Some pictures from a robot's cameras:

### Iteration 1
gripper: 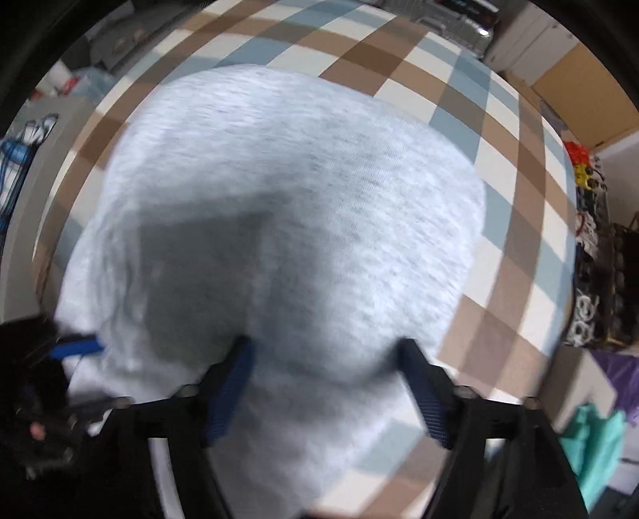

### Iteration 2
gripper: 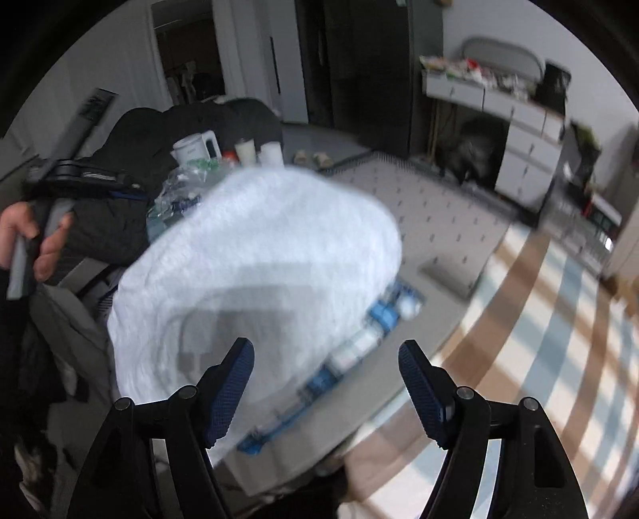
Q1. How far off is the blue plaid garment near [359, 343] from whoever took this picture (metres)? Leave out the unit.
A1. 0.213

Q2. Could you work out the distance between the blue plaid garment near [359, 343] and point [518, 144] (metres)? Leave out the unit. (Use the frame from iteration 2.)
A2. 1.344

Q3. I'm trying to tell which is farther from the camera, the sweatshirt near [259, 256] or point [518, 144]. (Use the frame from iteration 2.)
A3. point [518, 144]

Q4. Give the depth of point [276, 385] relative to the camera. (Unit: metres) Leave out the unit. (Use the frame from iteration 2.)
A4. 0.155

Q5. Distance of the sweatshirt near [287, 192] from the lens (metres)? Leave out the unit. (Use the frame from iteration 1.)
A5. 0.121

